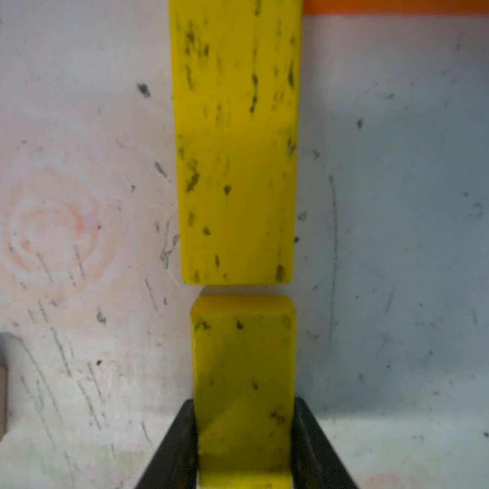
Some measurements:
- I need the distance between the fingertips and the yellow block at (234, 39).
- Estimated at 0.101 m.
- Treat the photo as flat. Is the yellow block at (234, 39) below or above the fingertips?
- The yellow block at (234, 39) appears above the fingertips in the photo.
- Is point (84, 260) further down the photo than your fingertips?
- No.
